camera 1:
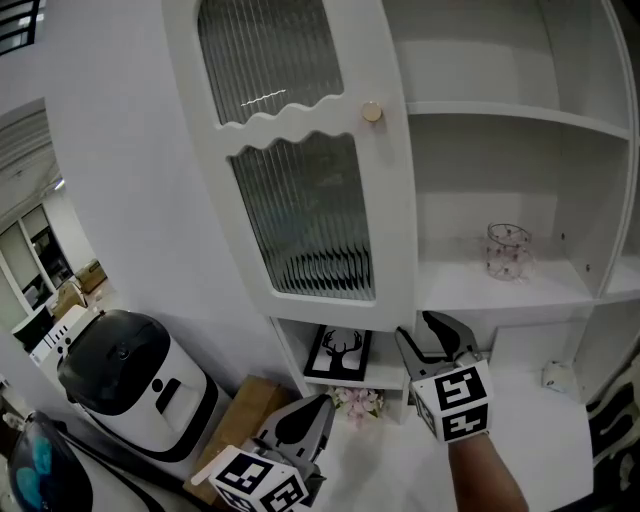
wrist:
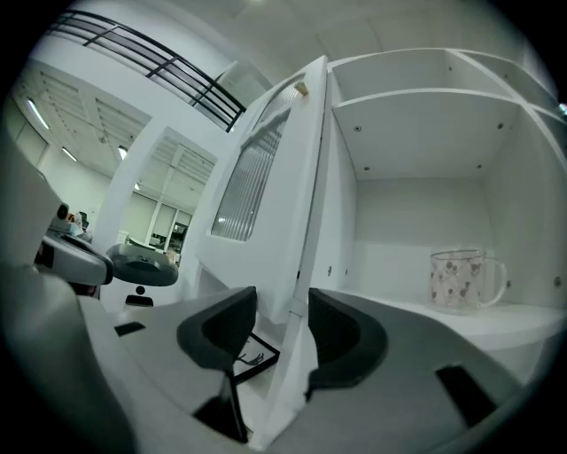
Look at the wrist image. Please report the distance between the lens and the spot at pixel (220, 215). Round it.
28 cm
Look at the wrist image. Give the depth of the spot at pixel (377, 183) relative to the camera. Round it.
33 cm
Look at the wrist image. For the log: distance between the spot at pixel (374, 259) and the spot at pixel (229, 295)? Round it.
33 cm
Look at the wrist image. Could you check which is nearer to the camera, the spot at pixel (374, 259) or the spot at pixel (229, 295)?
The spot at pixel (229, 295)
